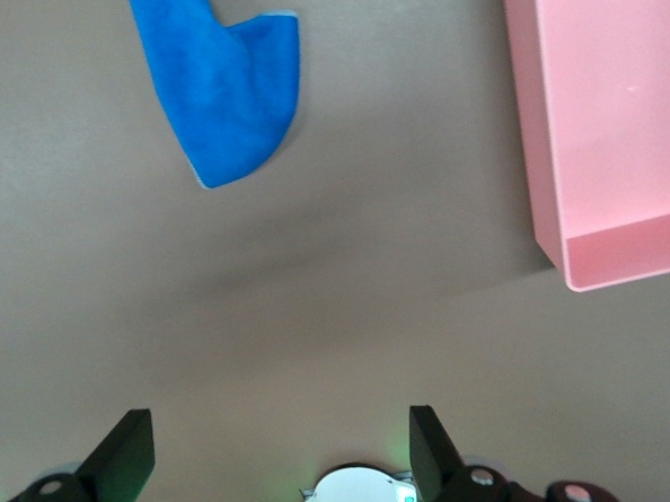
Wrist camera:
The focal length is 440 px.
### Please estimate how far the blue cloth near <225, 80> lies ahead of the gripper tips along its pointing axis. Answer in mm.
317

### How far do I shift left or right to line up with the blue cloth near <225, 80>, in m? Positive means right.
-0.077

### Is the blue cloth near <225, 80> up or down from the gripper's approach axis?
up

